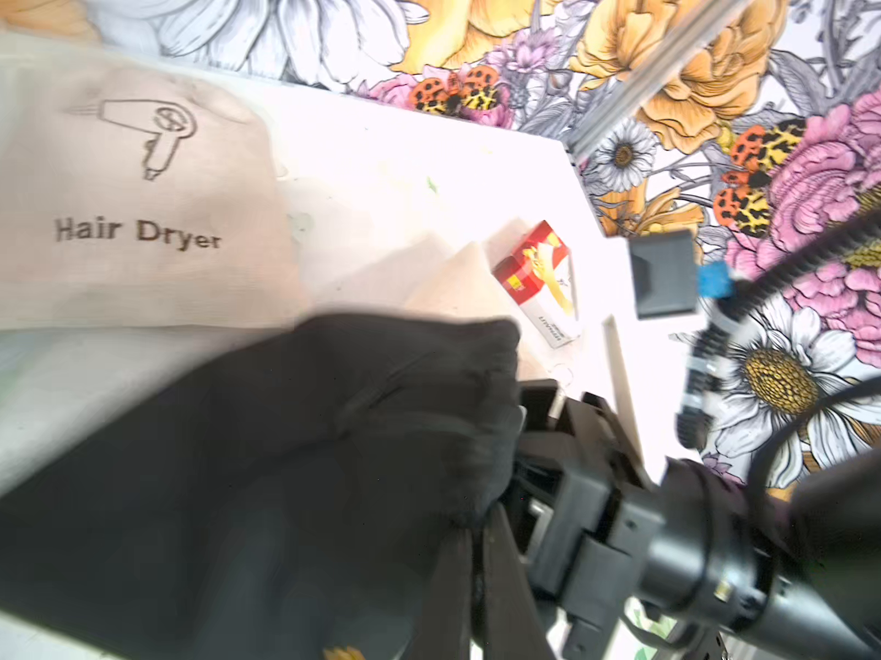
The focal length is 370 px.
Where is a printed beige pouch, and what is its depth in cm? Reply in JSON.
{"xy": [126, 225], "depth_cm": 23.1}
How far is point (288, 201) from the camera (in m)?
0.377
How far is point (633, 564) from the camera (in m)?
0.122
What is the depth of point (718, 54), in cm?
58.9
